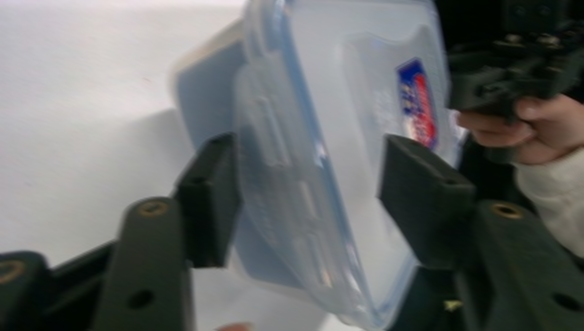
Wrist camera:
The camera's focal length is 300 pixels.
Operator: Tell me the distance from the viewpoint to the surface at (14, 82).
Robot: 4.3 inches
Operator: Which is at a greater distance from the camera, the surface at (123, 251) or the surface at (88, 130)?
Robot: the surface at (88, 130)
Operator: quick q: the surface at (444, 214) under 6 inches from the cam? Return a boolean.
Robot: true
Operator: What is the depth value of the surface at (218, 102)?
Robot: 4.5 inches
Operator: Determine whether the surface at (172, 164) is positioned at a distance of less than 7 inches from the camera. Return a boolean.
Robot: true
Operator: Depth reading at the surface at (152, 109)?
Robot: 5.5 inches
